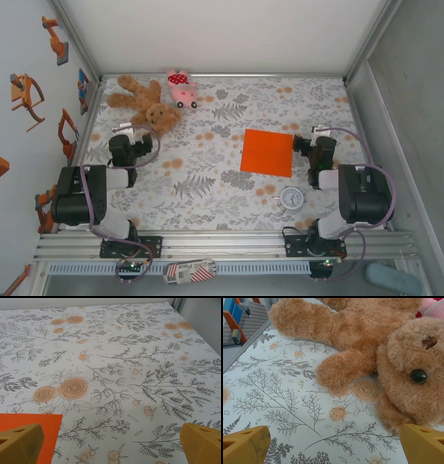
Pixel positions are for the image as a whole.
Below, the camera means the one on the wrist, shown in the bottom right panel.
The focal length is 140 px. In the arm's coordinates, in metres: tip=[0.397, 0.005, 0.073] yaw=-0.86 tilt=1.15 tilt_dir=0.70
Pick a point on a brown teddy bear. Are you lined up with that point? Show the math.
Brown teddy bear: at (388, 350)
Spot straight below the gripper: (334, 455)
Offset right in the picture ≈ 0.058 m
Offset up in the picture ≈ 0.083 m
Picture right, in the arm's axes = (cos(yaw), sin(yaw)) = (cos(-0.86), sin(-0.86)) = (0.652, -0.758)
Picture up, in the arm's axes = (-sin(yaw), cos(yaw)) = (0.758, 0.652)
Move = offset right * picture right + offset up * picture up = 0.058 * (0.652, -0.758) + 0.083 * (0.758, 0.652) = (0.101, 0.010) m
Goal = tip + move = (0.397, 0.005) + (0.101, 0.010) = (0.498, 0.015) m
Length of the move = sqrt(0.101^2 + 0.010^2) = 0.101 m
Lined up (within 0.02 m)? 0.101 >= 0.02, so no
